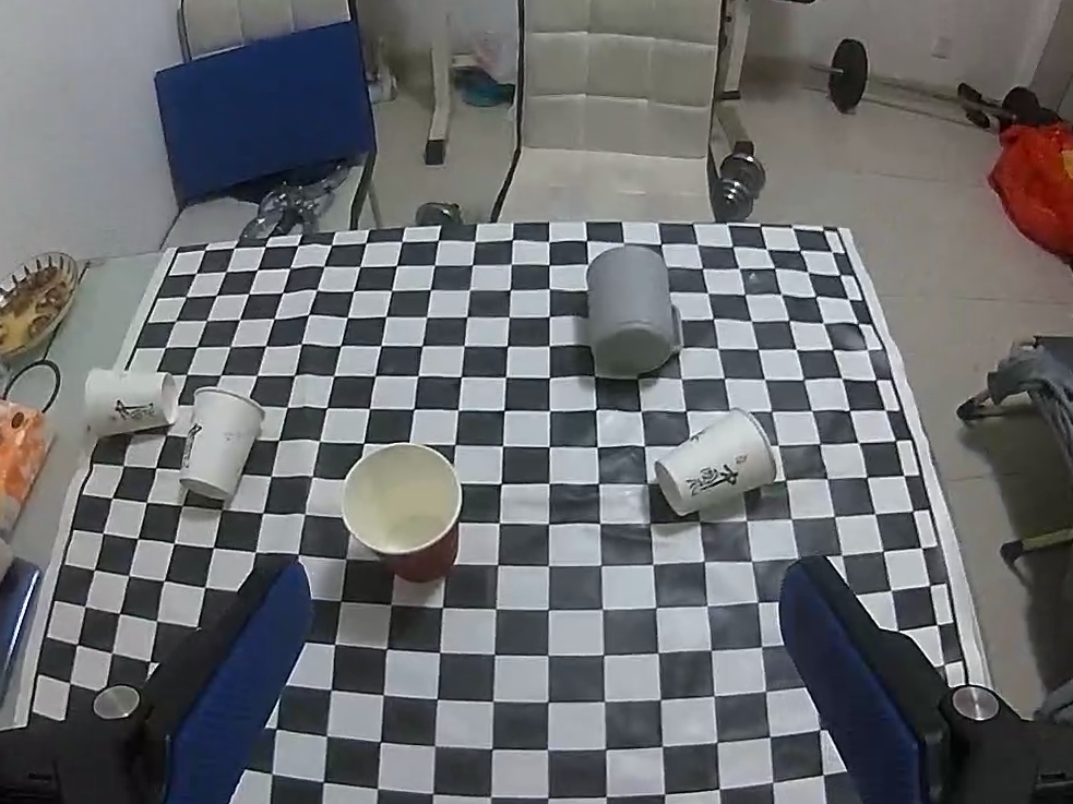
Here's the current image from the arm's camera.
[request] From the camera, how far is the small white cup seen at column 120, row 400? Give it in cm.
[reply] Its depth is about 59.8cm.
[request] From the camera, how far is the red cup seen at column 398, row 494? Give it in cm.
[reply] Its depth is about 50.4cm.
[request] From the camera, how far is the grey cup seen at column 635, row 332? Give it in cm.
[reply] Its depth is about 63.1cm.
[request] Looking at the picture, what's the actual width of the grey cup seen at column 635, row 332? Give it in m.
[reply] Around 0.082m across.
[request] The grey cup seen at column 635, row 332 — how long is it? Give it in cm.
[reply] Looks like 13.3cm.
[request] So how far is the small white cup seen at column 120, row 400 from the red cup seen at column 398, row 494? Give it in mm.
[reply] roughly 345mm
